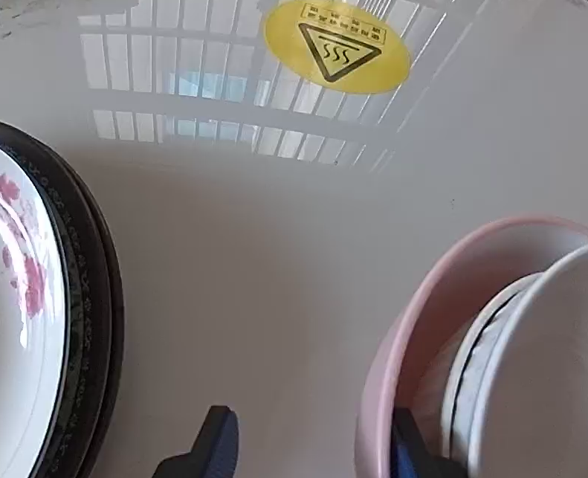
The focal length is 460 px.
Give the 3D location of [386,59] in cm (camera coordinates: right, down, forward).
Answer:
(6.0, -12.0, 28.3)

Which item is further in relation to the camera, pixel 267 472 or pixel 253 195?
pixel 253 195

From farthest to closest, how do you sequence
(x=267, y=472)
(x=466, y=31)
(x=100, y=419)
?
(x=466, y=31) → (x=267, y=472) → (x=100, y=419)

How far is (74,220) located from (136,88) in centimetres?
10.2

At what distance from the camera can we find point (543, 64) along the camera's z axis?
0.345 meters

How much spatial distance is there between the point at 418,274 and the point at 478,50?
21.8 cm

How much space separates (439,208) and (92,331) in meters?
0.180

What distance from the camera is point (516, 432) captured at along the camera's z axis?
5.02 inches

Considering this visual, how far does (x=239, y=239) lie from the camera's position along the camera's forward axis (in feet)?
0.664

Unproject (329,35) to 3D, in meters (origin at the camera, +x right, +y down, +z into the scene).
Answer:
(0.022, -0.136, 0.282)

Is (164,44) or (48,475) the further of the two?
(164,44)

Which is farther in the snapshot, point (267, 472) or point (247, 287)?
point (247, 287)

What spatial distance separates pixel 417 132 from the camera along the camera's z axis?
25.8cm

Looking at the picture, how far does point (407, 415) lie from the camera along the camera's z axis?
0.102m

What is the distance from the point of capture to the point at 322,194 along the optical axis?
0.729ft

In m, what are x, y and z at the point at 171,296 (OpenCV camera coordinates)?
(-0.051, 0.023, 0.184)

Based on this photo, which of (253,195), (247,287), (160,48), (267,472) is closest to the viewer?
(267,472)

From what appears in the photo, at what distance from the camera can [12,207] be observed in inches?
5.92

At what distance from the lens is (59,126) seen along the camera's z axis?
0.208m

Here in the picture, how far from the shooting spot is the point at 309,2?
29.6 cm

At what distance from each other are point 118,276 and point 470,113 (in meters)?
0.237

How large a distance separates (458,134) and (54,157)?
224 millimetres

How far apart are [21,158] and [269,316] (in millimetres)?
128
